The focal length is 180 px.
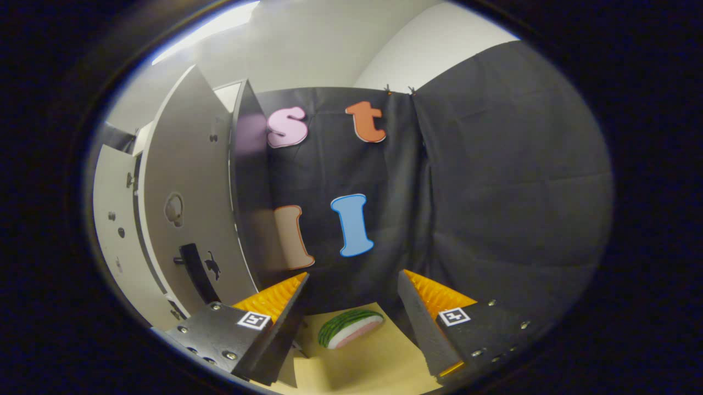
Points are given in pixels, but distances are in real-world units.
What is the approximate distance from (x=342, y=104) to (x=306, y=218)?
67.4 cm

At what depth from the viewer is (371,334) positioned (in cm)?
55.7

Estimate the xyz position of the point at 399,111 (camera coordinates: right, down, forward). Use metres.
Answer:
(0.263, -0.585, 0.849)

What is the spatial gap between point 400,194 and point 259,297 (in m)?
0.785

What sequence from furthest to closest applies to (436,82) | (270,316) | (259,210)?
(436,82) > (259,210) > (270,316)

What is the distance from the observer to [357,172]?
0.786 metres

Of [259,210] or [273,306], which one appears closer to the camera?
[273,306]

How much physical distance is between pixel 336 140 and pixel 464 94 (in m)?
0.682

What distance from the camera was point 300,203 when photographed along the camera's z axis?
71.4cm

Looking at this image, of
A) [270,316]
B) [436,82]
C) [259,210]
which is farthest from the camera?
[436,82]

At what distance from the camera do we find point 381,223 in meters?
0.807

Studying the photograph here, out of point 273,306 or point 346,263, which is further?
point 346,263

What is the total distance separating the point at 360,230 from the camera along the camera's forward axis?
78.0 centimetres

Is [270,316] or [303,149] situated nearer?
[270,316]

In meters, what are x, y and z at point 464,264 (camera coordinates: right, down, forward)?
(0.517, 0.324, 0.644)

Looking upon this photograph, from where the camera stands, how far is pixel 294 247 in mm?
697

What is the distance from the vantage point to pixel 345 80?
6.469ft

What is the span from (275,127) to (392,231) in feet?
2.579

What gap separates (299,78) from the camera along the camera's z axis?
1707 millimetres

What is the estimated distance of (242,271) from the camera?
0.945 ft

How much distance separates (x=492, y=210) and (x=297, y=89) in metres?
1.134

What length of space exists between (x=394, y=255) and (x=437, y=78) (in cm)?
112.0

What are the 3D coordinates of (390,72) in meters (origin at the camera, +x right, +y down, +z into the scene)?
(0.360, -1.410, 1.215)
